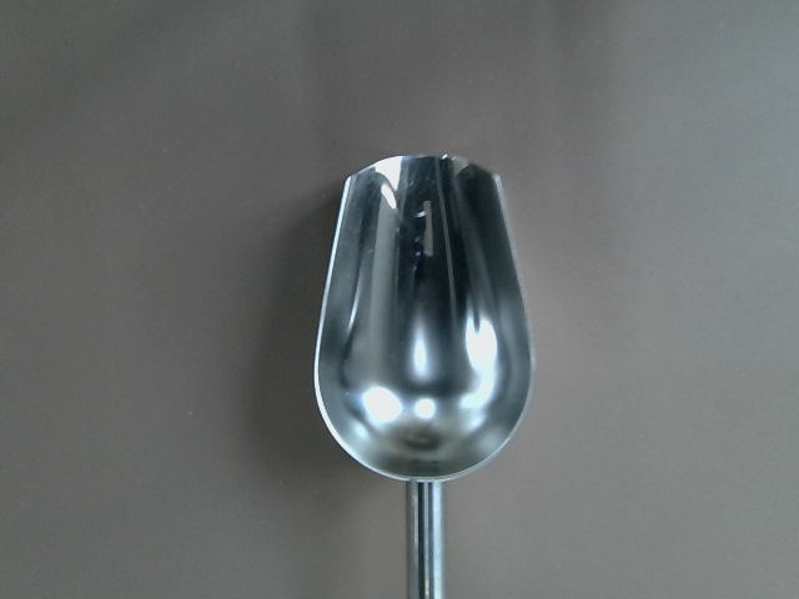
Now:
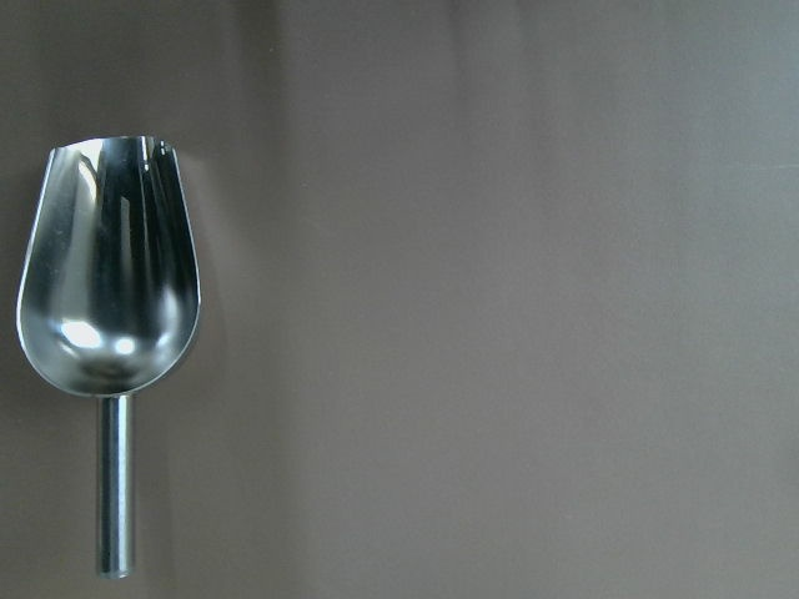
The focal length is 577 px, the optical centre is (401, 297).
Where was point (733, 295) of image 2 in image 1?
out of view
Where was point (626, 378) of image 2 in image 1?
out of view
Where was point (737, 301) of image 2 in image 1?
out of view
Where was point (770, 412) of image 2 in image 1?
out of view
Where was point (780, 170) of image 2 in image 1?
out of view
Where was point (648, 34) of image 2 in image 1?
out of view
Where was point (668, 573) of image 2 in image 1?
out of view
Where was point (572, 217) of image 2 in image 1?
out of view
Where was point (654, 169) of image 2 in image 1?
out of view
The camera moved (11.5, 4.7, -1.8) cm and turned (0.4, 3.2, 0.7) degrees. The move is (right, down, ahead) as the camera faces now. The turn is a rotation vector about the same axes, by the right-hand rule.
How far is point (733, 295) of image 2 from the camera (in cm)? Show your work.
Match in image 1: out of view, so can't triangulate
Depth ≈ 34.5 cm
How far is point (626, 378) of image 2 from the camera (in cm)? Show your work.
Match in image 1: out of view, so can't triangulate
Depth ≈ 34.7 cm
